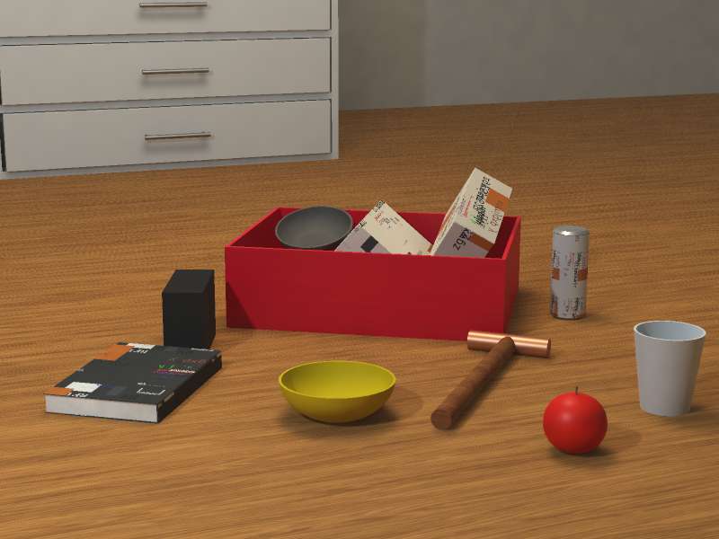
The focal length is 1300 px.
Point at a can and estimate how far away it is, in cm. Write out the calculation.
Position in the image: (569, 272)
Edge pixels: (567, 320), (571, 226)
Apparent span = √((571 - 567)² + (320 - 226)²) = 94 px
Physical span ≈ 14.0 cm
Depth = focal length · physical span / apparent span = 1300 · 14.0 / 94 = 193.6 cm
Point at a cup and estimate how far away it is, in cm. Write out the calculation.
Position in the image: (667, 365)
Edge pixels: (670, 321), (670, 415)
Apparent span = 415 - 321 = 94 px
Physical span ≈ 11.8 cm
Depth = focal length · physical span / apparent span = 1300 · 11.8 / 94 = 163.2 cm
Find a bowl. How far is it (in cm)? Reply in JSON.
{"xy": [315, 228], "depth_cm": 205.4}
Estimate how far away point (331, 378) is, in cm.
158.9
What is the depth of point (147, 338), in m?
1.834
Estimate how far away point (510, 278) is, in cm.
191.0
